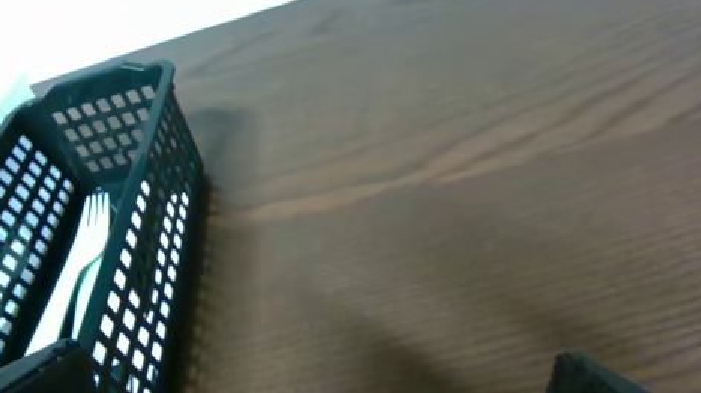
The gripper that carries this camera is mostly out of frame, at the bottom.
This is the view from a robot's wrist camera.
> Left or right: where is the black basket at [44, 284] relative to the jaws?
Easy: left.
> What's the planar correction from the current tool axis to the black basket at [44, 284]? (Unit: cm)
You'd move 18.2cm left and 10.9cm down.
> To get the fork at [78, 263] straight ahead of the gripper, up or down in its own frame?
It's down.
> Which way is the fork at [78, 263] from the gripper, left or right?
Left, no doubt.
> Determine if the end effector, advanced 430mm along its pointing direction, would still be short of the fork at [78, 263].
No
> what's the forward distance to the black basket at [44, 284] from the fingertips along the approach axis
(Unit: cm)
The black basket at [44, 284] is 19.8cm ahead.
